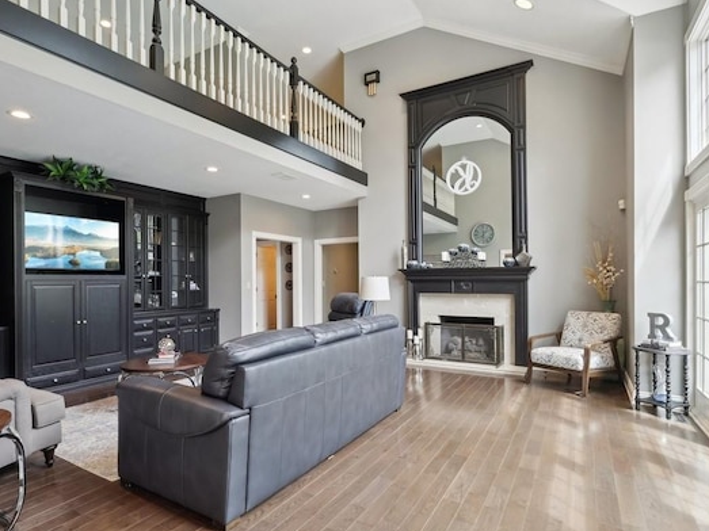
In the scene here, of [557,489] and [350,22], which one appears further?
[350,22]

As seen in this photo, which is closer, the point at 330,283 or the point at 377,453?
the point at 377,453

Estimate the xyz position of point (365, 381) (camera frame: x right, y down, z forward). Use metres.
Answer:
(0.08, 0.88, 3.13)

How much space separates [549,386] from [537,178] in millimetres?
2640

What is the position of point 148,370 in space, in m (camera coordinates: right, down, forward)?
(-1.79, 0.91, 3.48)

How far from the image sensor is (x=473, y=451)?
2.97 meters

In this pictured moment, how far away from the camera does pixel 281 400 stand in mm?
2233

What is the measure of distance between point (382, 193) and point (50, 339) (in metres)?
4.80

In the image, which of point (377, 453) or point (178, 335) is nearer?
point (377, 453)

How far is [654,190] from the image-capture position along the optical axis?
4.11 m

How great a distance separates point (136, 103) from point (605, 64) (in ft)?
17.1

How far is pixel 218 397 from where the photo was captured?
81.8 inches

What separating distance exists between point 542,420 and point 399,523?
2.13 metres

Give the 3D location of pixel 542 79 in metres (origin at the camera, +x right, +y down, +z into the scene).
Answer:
(2.44, -2.42, 5.56)

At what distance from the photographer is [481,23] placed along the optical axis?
5544 millimetres

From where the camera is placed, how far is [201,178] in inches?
214

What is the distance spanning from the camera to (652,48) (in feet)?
13.5

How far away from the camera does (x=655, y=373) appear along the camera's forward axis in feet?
12.9

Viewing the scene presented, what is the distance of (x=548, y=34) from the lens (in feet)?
16.7

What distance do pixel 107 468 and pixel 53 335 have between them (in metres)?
2.55

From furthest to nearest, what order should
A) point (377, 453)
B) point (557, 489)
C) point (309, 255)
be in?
point (309, 255)
point (377, 453)
point (557, 489)

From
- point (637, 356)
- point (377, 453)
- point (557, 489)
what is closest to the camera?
point (557, 489)

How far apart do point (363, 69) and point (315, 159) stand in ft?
7.98
